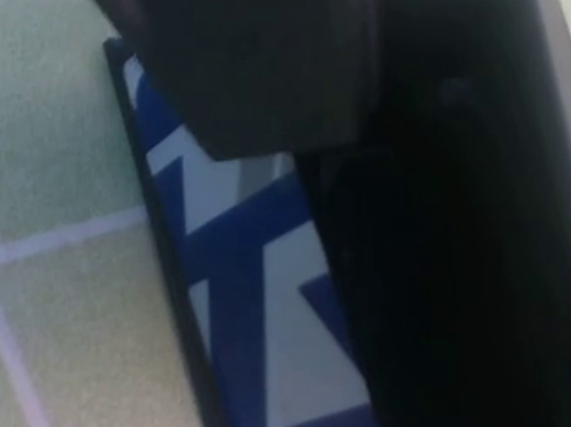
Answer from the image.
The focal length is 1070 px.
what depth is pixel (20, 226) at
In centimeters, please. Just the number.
15.3
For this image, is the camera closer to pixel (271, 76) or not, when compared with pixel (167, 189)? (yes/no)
yes
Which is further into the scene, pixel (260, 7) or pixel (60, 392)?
pixel (60, 392)
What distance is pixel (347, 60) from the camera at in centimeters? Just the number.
11.4
